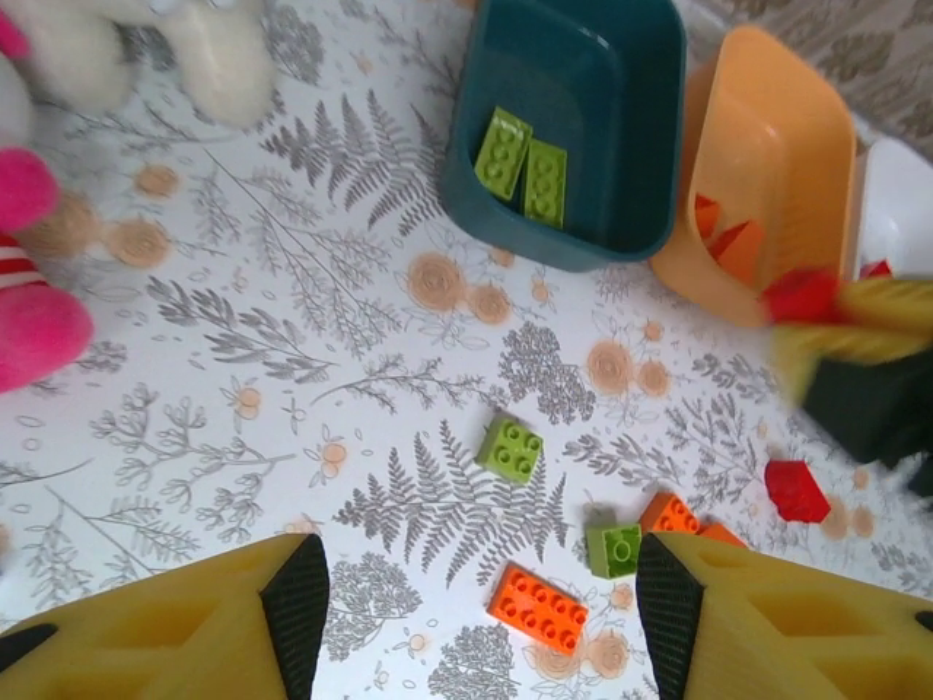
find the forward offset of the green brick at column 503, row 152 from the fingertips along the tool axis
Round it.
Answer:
36 centimeters.
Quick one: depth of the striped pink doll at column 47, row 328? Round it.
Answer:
Its depth is about 24 centimeters.
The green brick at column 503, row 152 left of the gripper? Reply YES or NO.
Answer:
NO
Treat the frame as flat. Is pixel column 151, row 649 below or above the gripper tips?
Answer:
Pixel column 151, row 649 appears below the gripper tips in the frame.
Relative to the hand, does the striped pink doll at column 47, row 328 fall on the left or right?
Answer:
For the striped pink doll at column 47, row 328, it's left.
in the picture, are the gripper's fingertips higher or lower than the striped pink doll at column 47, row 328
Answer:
The gripper's fingertips are lower in the picture.
